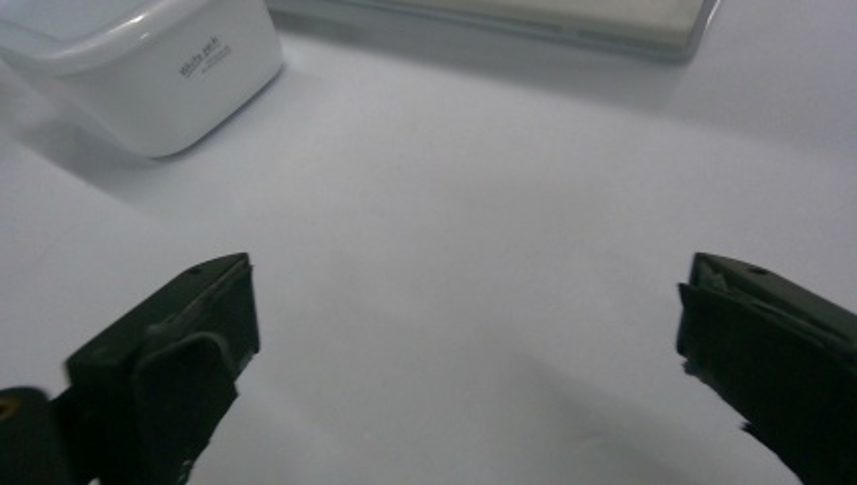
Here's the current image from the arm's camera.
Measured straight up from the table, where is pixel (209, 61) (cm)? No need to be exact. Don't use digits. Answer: three centimetres
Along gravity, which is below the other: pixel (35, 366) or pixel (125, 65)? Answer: pixel (35, 366)
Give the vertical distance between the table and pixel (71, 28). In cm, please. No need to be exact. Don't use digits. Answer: seven centimetres
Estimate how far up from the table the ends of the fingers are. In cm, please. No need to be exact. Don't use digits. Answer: four centimetres
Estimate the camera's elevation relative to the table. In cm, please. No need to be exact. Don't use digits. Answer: fourteen centimetres
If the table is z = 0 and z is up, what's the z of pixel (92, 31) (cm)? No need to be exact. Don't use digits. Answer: seven centimetres
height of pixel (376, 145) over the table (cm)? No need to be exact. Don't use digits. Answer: zero centimetres
